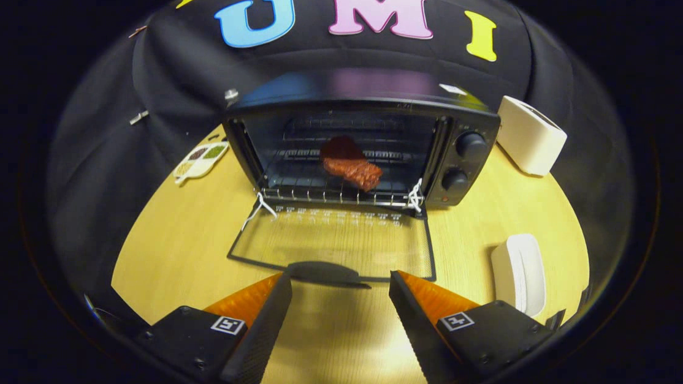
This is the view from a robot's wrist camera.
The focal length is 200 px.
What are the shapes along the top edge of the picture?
Large colorful letters

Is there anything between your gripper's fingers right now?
No, my gripper is open and isn't holding anything.

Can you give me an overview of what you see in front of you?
A black toaster oven sits on a light wooden table with its door hanging open and a reddish-brown item inside. White containers stand on the right and a small sectioned tray is on the left. Behind it all is a dark cloth with colorful letters on it.

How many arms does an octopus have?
An octopus has eight arms.

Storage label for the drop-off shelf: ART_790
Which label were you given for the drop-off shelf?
ART_790

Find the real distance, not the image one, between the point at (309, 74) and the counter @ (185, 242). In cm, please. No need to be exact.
41 cm

